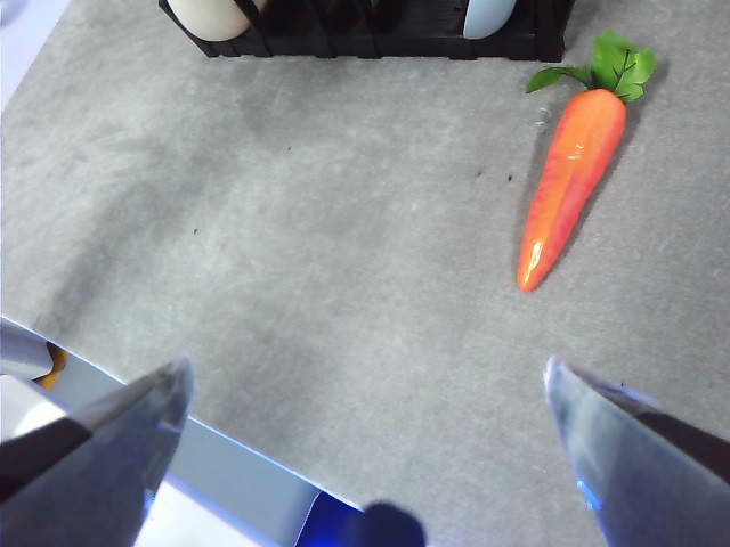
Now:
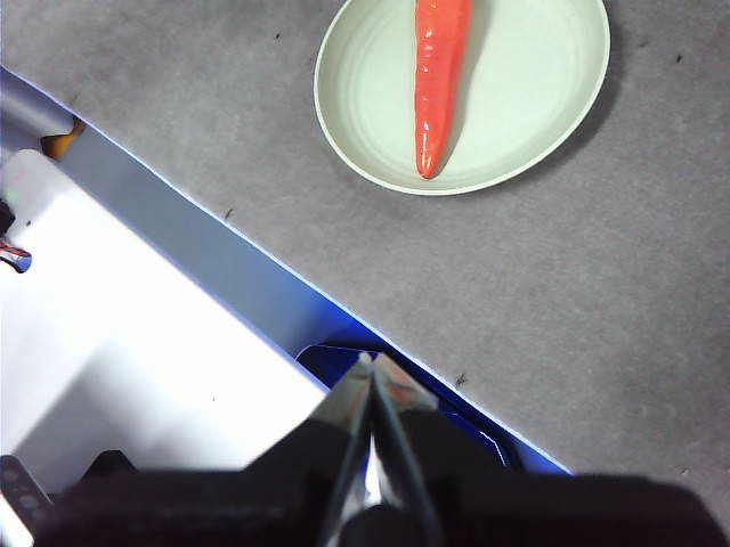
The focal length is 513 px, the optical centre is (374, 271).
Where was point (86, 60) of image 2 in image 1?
[44, 287]
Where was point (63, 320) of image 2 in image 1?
hidden
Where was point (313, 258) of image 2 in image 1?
[246, 422]
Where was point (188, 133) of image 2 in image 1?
[131, 331]
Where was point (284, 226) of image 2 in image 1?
[219, 397]
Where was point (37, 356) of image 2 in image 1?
out of view
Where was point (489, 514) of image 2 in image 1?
on the gripper
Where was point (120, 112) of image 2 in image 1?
[75, 325]
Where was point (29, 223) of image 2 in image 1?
hidden
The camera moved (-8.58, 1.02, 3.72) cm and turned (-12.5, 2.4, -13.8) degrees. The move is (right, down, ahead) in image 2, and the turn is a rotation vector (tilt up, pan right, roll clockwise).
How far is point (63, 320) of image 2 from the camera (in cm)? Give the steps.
In image 1: hidden, so can't triangulate
Depth by eye ≈ 42.4 cm
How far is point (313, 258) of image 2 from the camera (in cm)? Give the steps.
In image 1: (246, 422)
Lens distortion: small
Without the rotation = (246, 422) rotated by (12.5, -2.4, 13.8) degrees = (209, 272)
Disparity in x = 209 − 313 = -104 px
Pixels from centre = 209 − 374 = -165 px
Depth = (focal length × move right − pixels from centre × move ahead) ÷ disparity = (513 × (-8.58) − (-165) × 3.72) ÷ (-104) = (-4401.54 − (-613.8)) ÷ (-104) = -3787.74 ÷ (-104) = 36.4 cm
